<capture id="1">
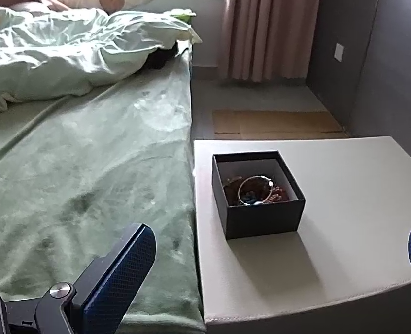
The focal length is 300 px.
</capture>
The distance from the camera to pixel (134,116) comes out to 64.8 cm.
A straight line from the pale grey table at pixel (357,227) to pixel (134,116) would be 49.2 cm long.
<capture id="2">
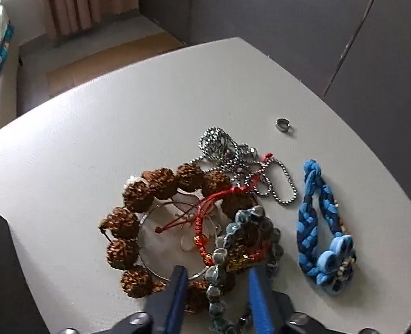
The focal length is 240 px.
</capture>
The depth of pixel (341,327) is 11.1 cm.
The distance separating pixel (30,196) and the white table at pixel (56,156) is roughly 3.9 cm.
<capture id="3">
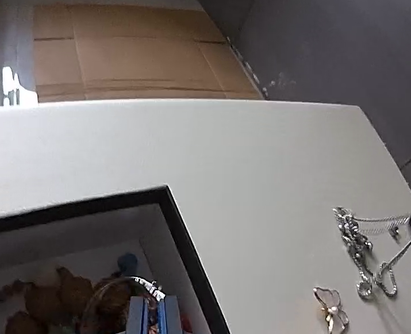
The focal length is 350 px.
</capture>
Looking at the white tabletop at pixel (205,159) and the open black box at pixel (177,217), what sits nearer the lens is the open black box.
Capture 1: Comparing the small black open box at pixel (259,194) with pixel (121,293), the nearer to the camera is pixel (121,293).
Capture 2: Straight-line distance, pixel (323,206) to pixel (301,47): 57.9 cm.
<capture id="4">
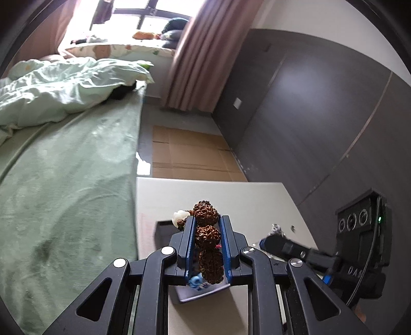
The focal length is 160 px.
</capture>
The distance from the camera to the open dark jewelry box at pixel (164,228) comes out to 20.6 cm.
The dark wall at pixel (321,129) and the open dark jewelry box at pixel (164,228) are 81.9 cm apart.
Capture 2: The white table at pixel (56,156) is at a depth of 17.3 cm.
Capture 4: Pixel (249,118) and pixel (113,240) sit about 119.7 cm from each other.
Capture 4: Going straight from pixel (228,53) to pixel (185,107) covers 71.2 cm.
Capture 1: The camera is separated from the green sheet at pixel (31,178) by 46.6 cm.
